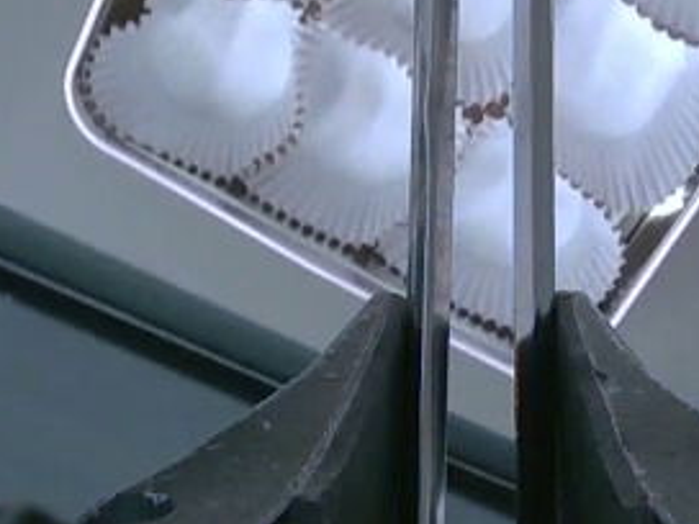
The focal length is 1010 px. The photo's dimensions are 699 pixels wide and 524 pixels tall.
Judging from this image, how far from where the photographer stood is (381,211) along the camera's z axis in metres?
0.335

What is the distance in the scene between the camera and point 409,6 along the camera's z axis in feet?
0.972

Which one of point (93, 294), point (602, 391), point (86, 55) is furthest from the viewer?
point (93, 294)

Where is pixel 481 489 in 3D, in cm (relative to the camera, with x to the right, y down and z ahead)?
(5.4, 9.1, 41.0)

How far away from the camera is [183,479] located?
0.086 meters

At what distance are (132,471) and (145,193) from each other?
12.1cm

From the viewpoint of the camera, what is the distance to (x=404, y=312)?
134 mm

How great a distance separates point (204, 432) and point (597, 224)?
0.190 m

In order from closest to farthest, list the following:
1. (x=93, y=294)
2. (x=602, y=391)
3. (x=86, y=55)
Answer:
(x=602, y=391), (x=86, y=55), (x=93, y=294)

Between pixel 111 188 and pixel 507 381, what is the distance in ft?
0.538

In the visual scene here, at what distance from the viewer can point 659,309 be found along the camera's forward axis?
356 millimetres

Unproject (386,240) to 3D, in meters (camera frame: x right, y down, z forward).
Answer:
(0.013, -0.007, 0.332)

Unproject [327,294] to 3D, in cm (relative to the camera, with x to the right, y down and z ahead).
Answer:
(-0.7, 1.1, 38.5)

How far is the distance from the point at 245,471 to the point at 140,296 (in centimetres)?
33.4

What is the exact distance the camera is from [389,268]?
334mm

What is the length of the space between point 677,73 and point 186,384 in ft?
0.754

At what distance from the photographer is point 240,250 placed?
1.268ft

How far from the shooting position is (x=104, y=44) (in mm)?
315

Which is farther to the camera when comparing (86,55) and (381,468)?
(86,55)

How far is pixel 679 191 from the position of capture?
301 mm

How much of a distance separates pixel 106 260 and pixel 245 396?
0.075 meters

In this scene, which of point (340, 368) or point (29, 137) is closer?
point (340, 368)
